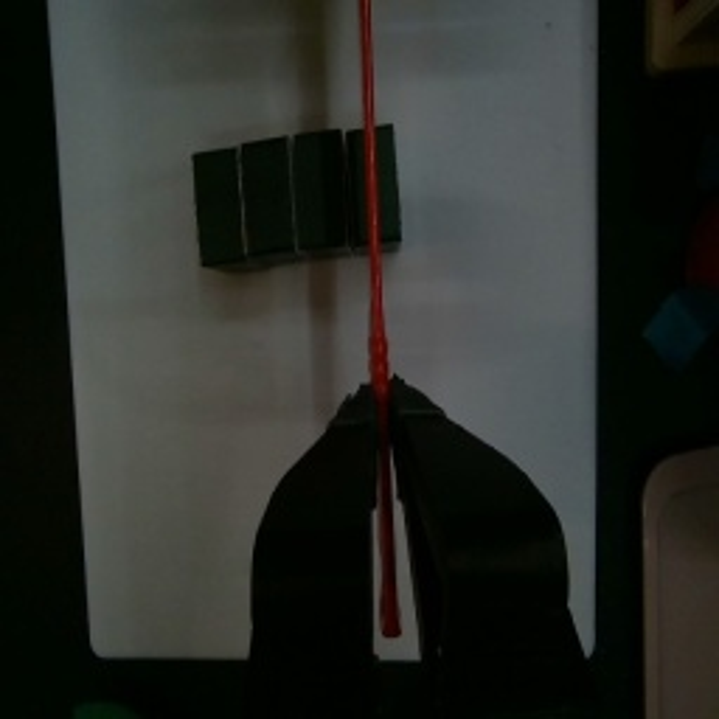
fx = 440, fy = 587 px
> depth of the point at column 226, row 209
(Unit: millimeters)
about 181 millimetres
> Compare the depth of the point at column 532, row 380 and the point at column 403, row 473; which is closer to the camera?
the point at column 403, row 473
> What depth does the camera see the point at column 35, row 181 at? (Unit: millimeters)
about 221 millimetres
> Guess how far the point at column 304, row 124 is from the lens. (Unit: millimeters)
about 212 millimetres
